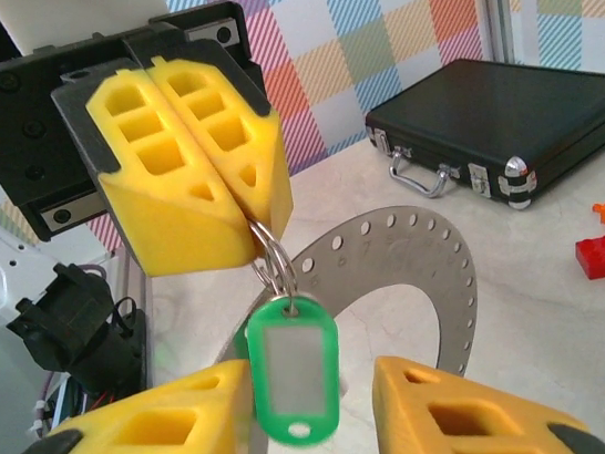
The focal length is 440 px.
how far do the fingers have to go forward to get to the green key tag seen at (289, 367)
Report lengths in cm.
0.6 centimetres
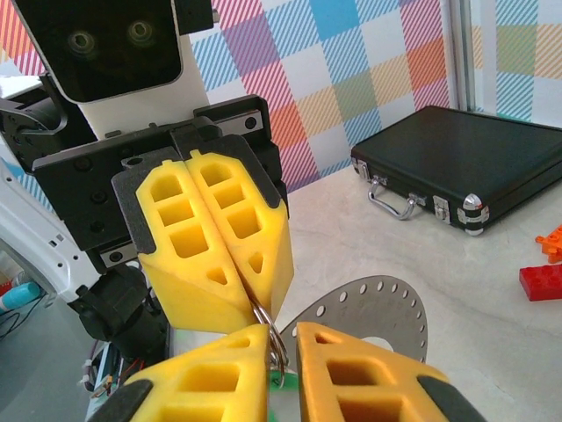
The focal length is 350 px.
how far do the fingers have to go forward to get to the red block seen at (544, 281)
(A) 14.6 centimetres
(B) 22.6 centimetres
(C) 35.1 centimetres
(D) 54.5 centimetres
B
